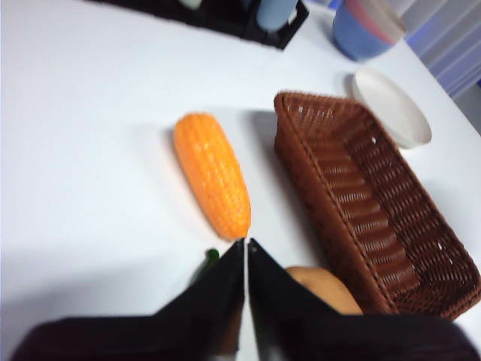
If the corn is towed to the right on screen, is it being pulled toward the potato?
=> yes
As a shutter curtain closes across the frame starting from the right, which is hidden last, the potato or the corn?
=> the corn
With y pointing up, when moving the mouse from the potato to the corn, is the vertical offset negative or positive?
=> positive
